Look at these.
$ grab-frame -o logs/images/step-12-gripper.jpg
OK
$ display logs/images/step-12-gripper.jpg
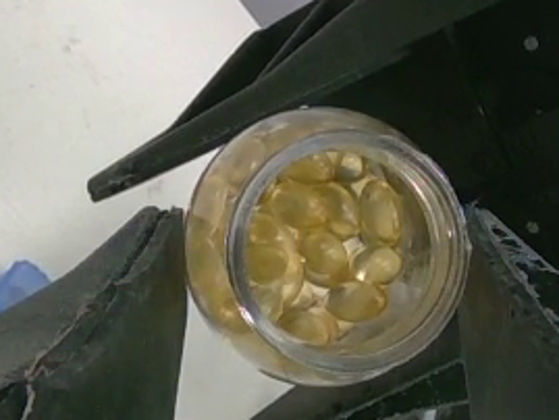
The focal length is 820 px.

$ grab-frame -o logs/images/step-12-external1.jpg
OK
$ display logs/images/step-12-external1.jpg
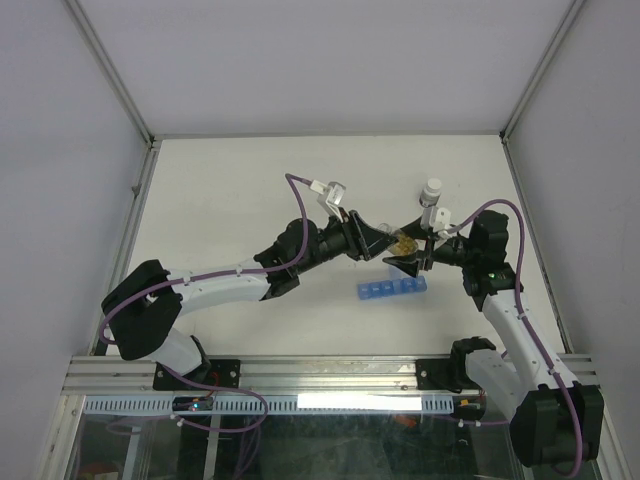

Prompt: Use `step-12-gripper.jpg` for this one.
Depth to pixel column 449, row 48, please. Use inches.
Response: ~7.5 inches

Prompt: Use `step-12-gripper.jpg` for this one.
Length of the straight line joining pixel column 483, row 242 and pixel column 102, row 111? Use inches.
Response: ~14.7 inches

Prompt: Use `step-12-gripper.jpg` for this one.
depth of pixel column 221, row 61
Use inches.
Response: ~22.2 inches

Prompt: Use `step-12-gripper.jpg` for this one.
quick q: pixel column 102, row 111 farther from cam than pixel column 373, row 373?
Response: Yes

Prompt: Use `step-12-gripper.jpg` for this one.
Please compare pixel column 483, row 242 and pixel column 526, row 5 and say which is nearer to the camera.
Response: Pixel column 483, row 242

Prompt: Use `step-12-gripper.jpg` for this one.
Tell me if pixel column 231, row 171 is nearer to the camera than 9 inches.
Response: Yes

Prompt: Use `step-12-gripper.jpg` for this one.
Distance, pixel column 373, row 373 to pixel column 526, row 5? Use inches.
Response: ~4.0 inches

